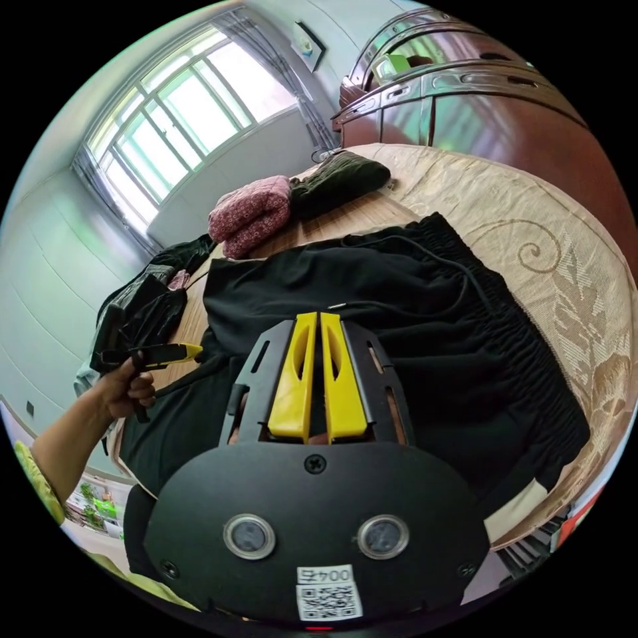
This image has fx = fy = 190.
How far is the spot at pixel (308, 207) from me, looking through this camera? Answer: 0.521 metres
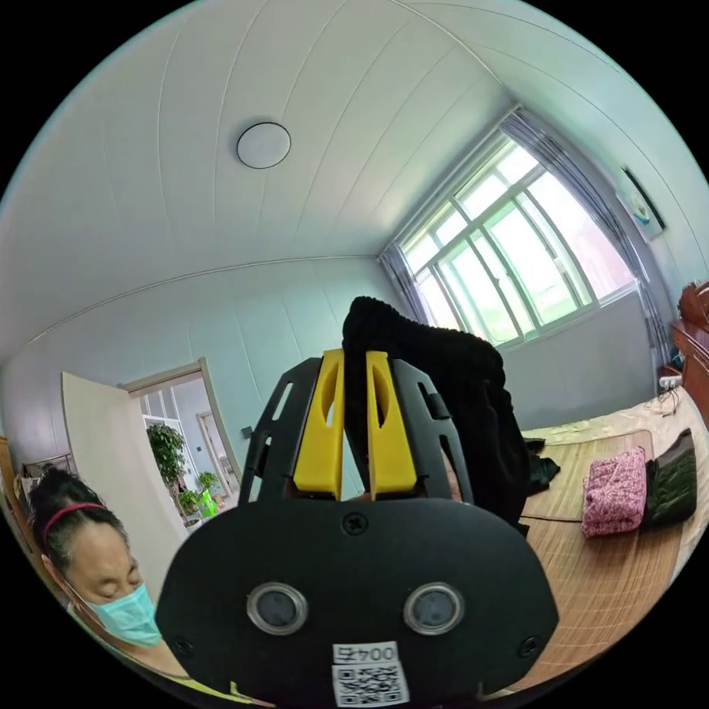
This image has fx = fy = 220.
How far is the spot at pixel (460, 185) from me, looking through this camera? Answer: 2.206 metres
